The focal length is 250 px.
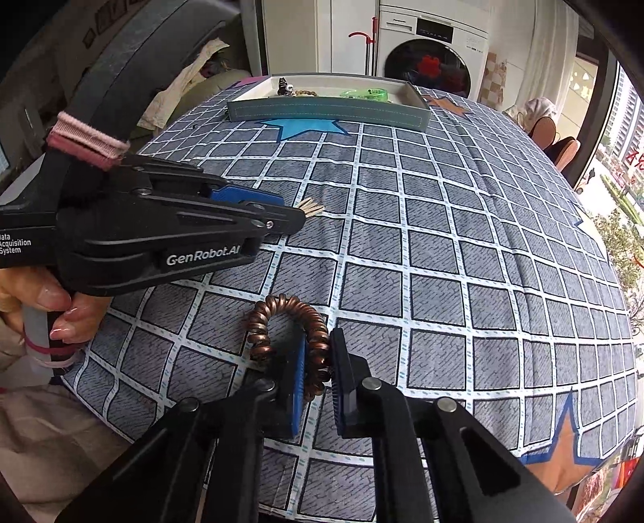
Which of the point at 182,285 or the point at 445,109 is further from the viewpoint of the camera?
the point at 445,109

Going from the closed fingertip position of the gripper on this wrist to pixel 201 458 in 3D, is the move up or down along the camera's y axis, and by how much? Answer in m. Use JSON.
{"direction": "down", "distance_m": 0.016}

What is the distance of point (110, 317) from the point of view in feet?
0.445

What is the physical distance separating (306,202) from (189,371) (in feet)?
0.489

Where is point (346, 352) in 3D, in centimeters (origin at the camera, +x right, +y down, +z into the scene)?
(1.2, 3.1, 9.5)

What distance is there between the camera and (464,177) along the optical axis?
216mm

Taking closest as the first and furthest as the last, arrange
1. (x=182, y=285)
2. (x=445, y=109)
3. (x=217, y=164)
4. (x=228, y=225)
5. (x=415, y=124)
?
(x=228, y=225) < (x=182, y=285) < (x=217, y=164) < (x=415, y=124) < (x=445, y=109)

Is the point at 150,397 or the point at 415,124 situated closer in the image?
the point at 150,397

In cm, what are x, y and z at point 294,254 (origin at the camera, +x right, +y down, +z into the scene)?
(-1.4, -1.4, 16.3)

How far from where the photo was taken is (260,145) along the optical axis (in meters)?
0.255

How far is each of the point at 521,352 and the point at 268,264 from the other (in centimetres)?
18.2

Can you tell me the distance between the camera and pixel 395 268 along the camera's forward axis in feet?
0.511

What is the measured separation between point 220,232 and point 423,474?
9.6cm

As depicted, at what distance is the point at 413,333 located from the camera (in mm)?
130

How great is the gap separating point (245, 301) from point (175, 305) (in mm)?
50

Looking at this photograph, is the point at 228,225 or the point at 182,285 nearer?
the point at 228,225

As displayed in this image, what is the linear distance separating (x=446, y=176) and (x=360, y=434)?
0.244 meters

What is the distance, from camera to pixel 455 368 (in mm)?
117

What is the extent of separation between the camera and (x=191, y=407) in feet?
0.204

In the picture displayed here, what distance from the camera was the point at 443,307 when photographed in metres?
0.138

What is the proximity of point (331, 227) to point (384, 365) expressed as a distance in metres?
0.102

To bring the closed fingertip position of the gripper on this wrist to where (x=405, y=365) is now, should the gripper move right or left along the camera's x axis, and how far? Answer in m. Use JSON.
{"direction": "right", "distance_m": 0.047}

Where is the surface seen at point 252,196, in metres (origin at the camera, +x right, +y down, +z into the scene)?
(-0.041, -0.052, 0.156)

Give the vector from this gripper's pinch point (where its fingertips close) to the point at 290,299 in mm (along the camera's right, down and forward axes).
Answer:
(-15, -23, 7)

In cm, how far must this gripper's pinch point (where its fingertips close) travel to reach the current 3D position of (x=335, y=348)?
3.2

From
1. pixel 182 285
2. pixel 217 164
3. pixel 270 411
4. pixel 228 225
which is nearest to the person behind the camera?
pixel 270 411

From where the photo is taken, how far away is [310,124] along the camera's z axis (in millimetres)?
286
